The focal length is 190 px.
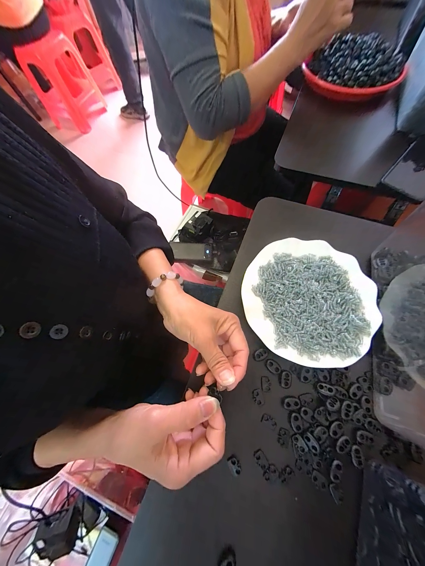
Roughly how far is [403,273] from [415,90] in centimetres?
43.0

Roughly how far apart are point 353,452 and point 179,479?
204mm

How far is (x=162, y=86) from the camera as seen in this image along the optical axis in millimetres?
503

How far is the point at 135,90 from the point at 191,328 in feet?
7.636

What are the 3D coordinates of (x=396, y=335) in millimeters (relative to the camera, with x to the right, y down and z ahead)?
(239, 69, 246)

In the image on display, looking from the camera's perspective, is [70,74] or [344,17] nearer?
[344,17]

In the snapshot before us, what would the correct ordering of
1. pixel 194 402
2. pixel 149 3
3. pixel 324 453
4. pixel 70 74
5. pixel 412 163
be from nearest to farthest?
pixel 194 402, pixel 324 453, pixel 149 3, pixel 412 163, pixel 70 74

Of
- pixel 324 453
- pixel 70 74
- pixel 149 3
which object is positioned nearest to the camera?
pixel 324 453

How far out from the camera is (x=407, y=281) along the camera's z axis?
269 mm

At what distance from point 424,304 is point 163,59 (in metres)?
0.705

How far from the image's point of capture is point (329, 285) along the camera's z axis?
0.900ft

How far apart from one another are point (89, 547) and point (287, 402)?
28.77 inches

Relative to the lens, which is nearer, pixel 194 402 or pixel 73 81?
pixel 194 402

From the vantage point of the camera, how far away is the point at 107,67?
1830 mm

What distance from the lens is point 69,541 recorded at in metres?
0.452

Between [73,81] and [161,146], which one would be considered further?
[73,81]

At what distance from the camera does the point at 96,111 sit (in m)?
1.879

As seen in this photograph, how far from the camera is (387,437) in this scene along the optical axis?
0.225 meters

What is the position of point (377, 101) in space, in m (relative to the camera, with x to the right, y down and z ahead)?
(0.396, -0.435, 0.452)

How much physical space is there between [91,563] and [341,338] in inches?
30.58

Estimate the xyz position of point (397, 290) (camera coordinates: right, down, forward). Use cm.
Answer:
(25.9, 1.1, 26.5)

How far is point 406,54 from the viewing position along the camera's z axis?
0.453 meters

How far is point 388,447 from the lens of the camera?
222 millimetres
